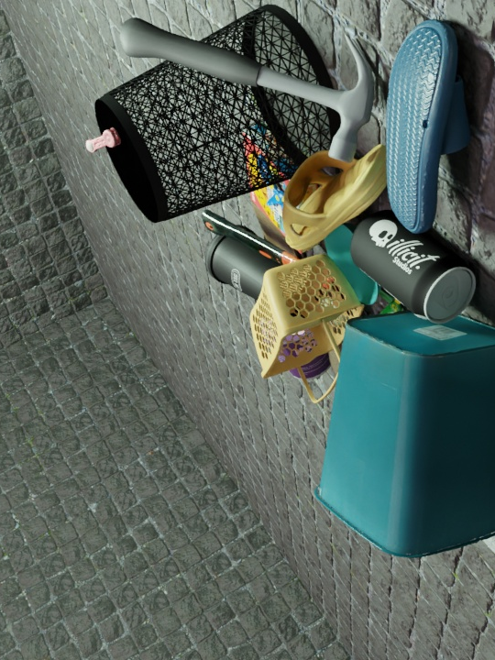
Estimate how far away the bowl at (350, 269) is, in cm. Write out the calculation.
Opposite edges: (333, 230), (369, 305)
Actual size ≈ 10.8 cm
Apparent size = √((369 − 333)² + (305 − 230)²) = 83 px
Focal length ≈ 840 px
Depth = focal length × actual size / apparent size = 840 × 10.8 / 83 = 109.3 cm
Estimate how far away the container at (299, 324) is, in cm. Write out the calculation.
Opposite edges: (301, 259), (301, 371)
Actual size ≈ 15.4 cm
Apparent size = 371 − 259 = 112 px
Depth = focal length × actual size / apparent size = 840 × 15.4 / 112 = 115.5 cm
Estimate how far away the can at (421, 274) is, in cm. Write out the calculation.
Opposite edges: (361, 220), (463, 310)
Actual size ≈ 15.6 cm
Apparent size = √((463 − 361)² + (310 − 220)²) = 136 px
Depth = focal length × actual size / apparent size = 840 × 15.6 / 136 = 96.4 cm
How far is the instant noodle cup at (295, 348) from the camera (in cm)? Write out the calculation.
Opposite edges: (254, 343), (330, 344)
Actual size ≈ 12.9 cm
Apparent size = √((330 − 254)² + (344 − 343)²) = 76 px
Depth = focal length × actual size / apparent size = 840 × 12.9 / 76 = 142.6 cm
